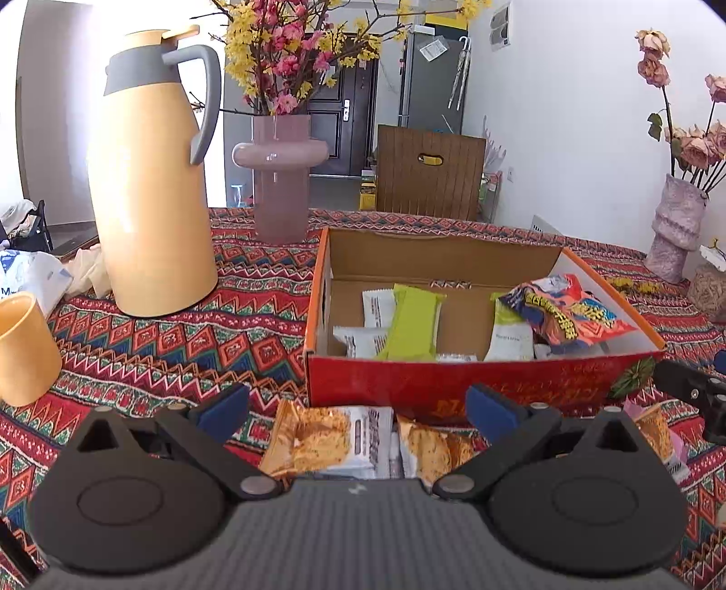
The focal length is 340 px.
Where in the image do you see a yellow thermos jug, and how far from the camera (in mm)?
(150, 182), 266 mm

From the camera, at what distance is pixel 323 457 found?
0.18m

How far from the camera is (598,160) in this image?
0.95 meters

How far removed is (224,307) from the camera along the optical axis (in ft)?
1.15

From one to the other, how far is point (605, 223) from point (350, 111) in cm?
409.8

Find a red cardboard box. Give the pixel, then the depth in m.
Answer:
(454, 386), 0.211 m

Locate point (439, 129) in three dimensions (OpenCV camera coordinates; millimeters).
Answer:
(727, -1563, 2716)

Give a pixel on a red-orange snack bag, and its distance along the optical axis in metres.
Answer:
[567,313], 0.264 metres

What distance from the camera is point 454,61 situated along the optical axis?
235.0 cm

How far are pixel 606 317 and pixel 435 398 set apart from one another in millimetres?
180

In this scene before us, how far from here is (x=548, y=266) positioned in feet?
1.37

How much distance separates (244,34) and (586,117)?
4.402 feet

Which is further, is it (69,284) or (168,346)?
(69,284)

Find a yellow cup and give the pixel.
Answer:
[23,350]

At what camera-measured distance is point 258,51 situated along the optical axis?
31.6 centimetres

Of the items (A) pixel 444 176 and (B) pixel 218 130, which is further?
(B) pixel 218 130

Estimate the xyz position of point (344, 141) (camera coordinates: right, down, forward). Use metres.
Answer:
(-0.197, -2.227, 4.334)

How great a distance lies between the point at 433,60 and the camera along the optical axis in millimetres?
2364

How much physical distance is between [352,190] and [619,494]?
4054 mm

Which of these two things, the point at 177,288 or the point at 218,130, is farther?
the point at 218,130

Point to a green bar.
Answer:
(415,327)

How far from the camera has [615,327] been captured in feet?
0.76
